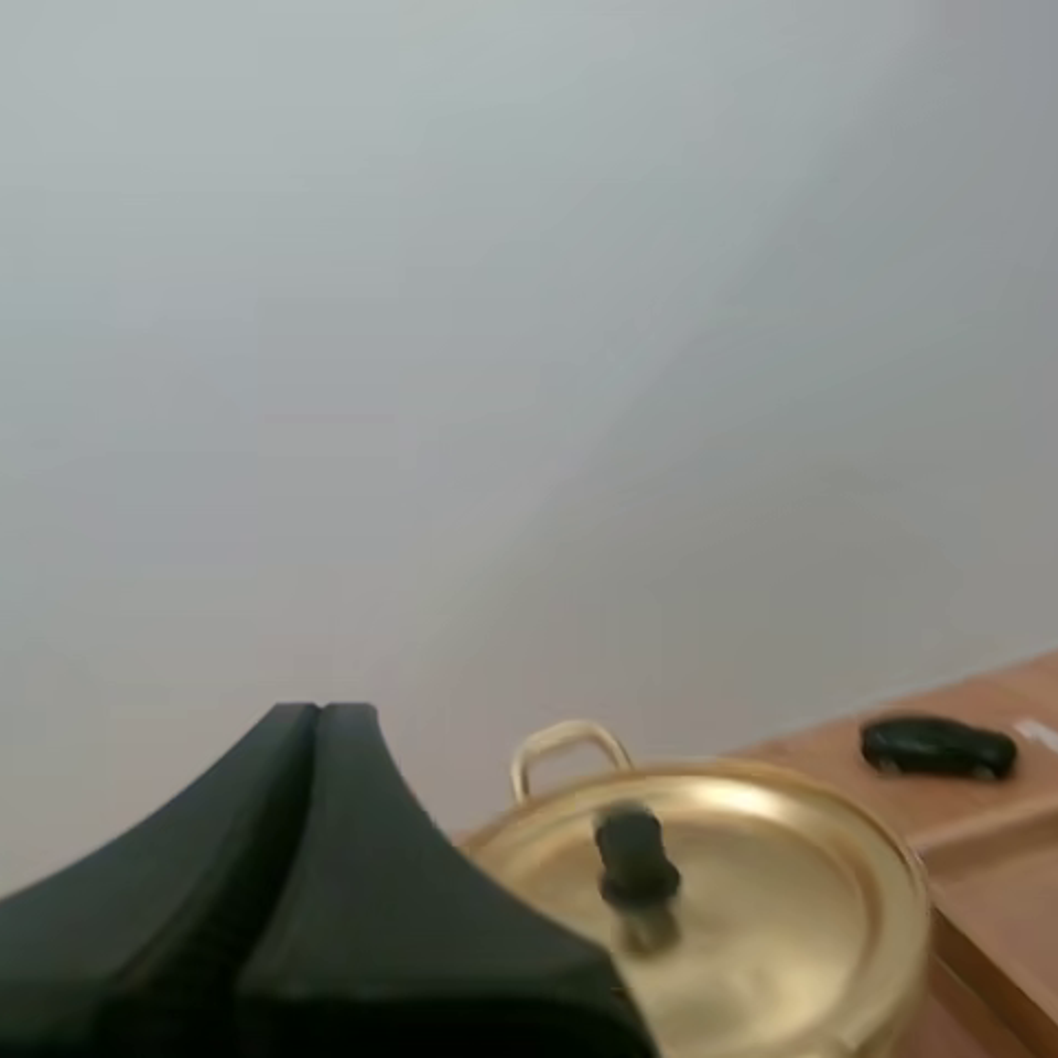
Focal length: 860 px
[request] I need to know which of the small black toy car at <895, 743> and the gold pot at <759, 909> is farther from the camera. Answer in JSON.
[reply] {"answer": "small black toy car"}
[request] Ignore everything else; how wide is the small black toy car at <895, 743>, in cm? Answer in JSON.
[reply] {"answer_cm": 2.7}
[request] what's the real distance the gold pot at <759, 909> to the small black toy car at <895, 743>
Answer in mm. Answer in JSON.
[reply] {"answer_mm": 209}
